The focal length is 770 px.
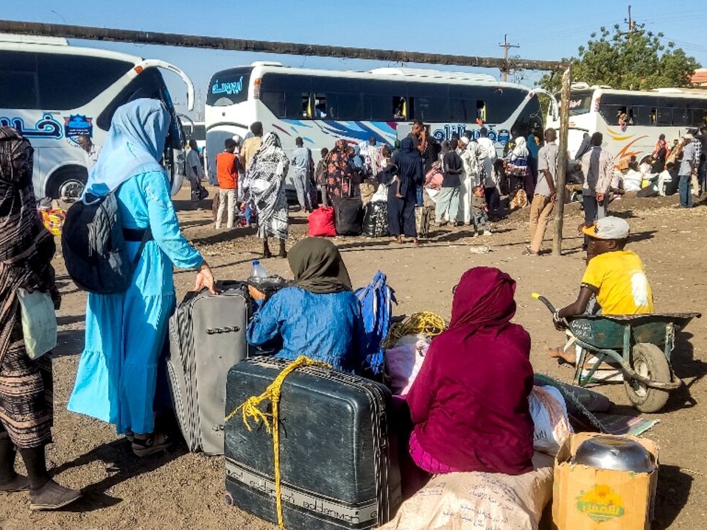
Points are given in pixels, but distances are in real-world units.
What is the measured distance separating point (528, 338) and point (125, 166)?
2.21m

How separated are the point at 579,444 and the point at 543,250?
26.9 ft

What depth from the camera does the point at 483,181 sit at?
15.2m

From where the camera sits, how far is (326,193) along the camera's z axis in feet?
54.7

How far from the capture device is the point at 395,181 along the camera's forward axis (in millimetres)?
12181

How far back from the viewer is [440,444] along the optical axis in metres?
3.30

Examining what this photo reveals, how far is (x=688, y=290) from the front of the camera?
27.9 feet

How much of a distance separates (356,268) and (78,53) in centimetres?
978

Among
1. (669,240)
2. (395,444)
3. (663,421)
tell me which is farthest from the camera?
(669,240)

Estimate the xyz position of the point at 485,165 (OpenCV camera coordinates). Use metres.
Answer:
(2.69, -2.03, 15.66)

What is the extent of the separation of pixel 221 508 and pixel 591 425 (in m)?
2.00

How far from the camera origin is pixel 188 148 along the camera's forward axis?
23512mm

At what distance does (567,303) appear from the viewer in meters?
7.87

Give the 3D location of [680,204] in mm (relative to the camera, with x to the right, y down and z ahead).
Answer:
(7367, -1368, 17276)

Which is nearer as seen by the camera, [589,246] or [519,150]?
[589,246]

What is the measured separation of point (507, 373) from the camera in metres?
3.23

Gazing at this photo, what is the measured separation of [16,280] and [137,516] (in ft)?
4.12

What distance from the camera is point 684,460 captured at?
421 centimetres

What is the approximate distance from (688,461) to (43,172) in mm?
15127

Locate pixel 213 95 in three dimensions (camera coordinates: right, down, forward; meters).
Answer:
(-4.00, -4.87, 22.16)

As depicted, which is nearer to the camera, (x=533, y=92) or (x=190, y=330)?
(x=190, y=330)

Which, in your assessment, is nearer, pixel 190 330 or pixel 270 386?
pixel 270 386

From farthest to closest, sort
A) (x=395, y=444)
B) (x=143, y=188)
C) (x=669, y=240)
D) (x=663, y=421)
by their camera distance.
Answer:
(x=669, y=240) → (x=663, y=421) → (x=143, y=188) → (x=395, y=444)
